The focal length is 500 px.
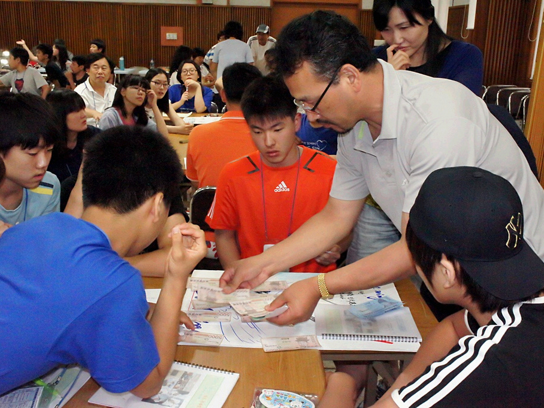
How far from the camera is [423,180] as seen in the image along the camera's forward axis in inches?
50.5

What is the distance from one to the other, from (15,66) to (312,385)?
272 inches

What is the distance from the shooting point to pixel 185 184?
4.18m

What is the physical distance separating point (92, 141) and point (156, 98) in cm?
333

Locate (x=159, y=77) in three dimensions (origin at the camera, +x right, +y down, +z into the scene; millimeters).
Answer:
(-1102, -1233, 4831)

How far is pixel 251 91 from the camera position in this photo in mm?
2241

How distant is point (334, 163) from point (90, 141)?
1241 mm

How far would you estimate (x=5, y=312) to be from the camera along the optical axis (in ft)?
3.27

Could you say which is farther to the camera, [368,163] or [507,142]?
[368,163]

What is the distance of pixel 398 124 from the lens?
140 centimetres

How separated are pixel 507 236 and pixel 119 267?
788mm

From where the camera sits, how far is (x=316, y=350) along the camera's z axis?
54.6 inches

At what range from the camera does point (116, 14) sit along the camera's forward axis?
12.9m

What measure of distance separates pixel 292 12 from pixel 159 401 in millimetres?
12718

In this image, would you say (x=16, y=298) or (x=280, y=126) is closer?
(x=16, y=298)

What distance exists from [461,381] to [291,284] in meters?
0.83

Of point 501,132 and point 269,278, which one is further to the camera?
point 269,278

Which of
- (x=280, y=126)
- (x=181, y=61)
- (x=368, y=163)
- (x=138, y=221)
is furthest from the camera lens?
(x=181, y=61)

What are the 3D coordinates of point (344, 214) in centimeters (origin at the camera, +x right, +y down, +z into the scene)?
(27, 4, 185)

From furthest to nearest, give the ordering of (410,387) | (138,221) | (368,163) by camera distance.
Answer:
(368,163) > (138,221) > (410,387)

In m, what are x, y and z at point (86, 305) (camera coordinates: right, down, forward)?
(-0.37, 0.20, 1.00)

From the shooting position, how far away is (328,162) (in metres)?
2.32

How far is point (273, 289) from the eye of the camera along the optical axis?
5.76ft
